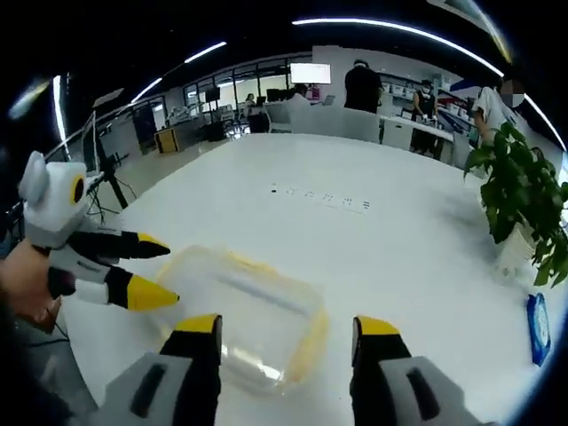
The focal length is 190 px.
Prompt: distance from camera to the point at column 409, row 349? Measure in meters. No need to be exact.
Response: 0.15

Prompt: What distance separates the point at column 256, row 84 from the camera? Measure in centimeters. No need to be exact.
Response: 436

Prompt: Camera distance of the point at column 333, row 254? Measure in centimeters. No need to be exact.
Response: 28

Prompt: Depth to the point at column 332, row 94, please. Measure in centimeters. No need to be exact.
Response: 337

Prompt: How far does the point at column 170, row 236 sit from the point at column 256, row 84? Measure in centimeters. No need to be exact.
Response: 595

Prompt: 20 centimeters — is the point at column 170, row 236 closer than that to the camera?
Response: No.

